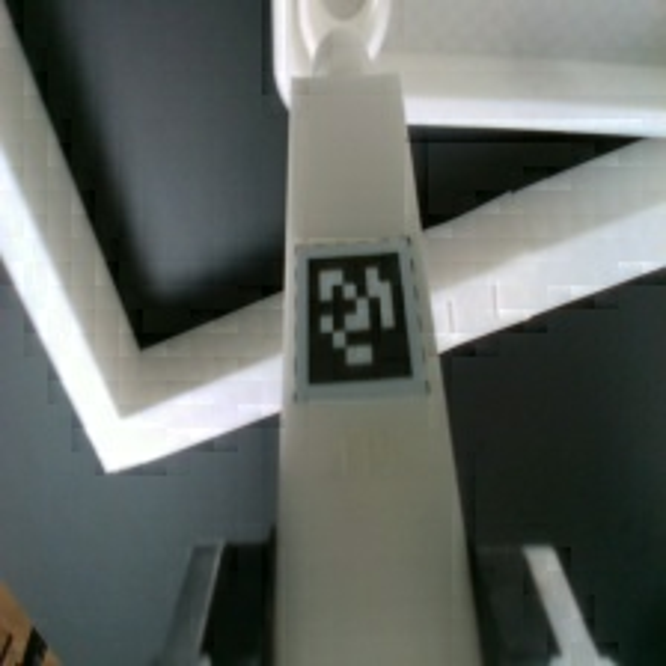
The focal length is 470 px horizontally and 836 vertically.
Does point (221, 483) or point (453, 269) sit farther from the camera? point (221, 483)
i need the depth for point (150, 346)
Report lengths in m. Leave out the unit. 0.265
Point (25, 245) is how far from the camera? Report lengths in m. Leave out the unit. 0.205
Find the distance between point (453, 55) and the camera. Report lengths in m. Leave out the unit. 0.202
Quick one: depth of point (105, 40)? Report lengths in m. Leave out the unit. 0.204
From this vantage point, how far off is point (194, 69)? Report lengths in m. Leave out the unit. 0.209
